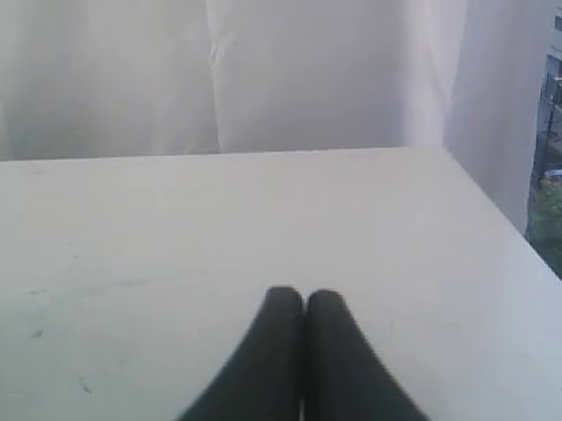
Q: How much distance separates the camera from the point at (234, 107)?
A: ~81 cm.
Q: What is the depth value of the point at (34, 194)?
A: ~66 cm.
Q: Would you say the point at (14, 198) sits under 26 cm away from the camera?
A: No.
